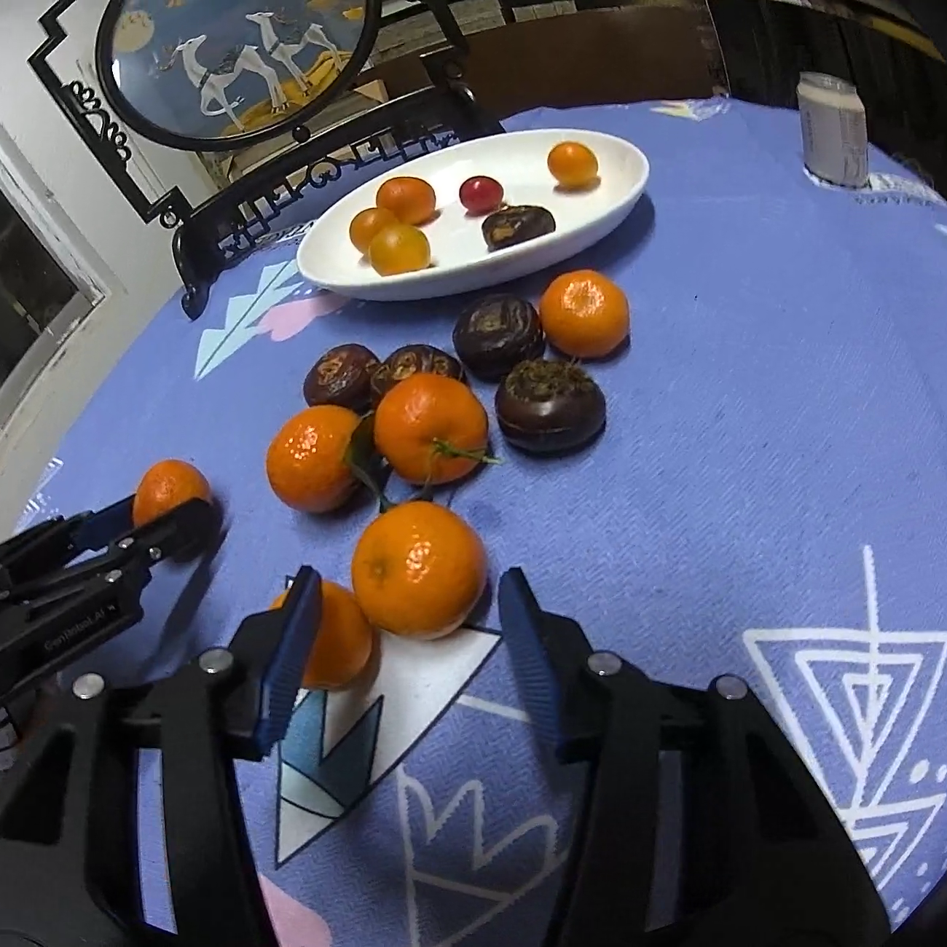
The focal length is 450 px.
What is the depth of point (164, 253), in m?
1.174
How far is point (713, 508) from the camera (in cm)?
12.0
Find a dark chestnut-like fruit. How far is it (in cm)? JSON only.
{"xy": [552, 406], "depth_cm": 14.3}
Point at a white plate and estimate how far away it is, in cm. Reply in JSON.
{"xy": [329, 261], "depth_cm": 29.9}
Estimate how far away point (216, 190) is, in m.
1.263
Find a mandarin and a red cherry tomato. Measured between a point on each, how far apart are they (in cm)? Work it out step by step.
Mandarin: at (418, 560), depth ≈ 11.6 cm
Red cherry tomato: at (479, 195), depth ≈ 26.8 cm
Difference across the image ≈ 21.5 cm
Depth difference = 26.8 − 11.6 = 15.2 cm
Distance = √(difference across the image² + depth difference²) = √(21.5² + 15.2²) = 26.3 cm
